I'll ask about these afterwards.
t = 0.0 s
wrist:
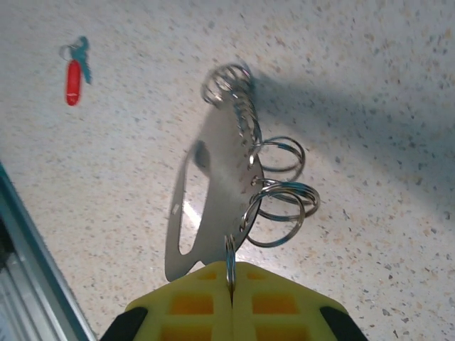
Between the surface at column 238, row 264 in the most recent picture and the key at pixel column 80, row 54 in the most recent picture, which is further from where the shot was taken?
key at pixel column 80, row 54 in the most recent picture
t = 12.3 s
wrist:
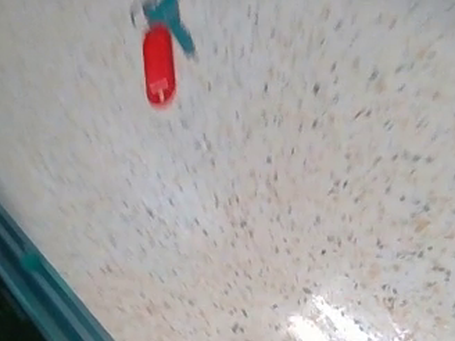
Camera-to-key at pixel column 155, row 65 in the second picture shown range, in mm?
325
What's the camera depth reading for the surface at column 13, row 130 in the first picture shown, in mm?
360
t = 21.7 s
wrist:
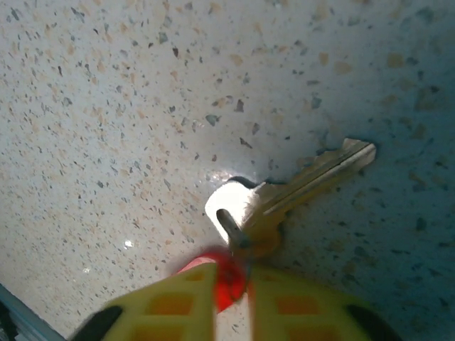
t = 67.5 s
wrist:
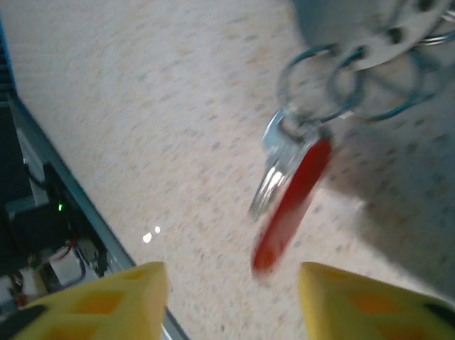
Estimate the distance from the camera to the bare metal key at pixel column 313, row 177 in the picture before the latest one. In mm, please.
69
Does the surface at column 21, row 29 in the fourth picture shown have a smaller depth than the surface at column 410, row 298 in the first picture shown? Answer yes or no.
no
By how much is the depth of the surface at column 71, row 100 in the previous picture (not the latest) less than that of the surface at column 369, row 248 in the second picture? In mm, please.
126
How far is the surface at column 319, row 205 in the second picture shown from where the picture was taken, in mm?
254
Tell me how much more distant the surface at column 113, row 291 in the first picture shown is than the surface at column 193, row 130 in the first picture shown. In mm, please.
39
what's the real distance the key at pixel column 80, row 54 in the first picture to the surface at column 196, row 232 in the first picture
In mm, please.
235
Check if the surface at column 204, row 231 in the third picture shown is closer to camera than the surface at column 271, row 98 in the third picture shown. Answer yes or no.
no
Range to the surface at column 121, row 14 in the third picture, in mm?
82
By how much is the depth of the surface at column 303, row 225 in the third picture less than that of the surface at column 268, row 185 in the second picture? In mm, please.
195
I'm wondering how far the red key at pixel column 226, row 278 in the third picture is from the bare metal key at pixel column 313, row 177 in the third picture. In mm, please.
46
